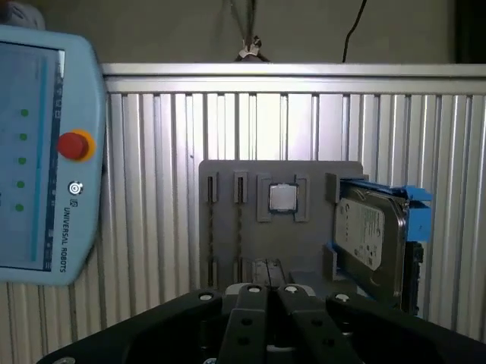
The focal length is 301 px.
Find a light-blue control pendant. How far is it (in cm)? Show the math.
Position in the image: (38, 152)
Endpoints: (52, 32), (52, 284)
Span in the image = 284 - 32 = 252 px
Actual span: about 29.1 cm
Distance from the camera = focal length * actual span / span in the image = 301 * 29.1 / 252 = 34.8 cm
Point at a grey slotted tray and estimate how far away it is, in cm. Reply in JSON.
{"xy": [229, 177], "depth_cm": 37.1}
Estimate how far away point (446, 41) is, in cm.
117.2
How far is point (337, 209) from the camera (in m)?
0.365
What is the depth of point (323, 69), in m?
0.370
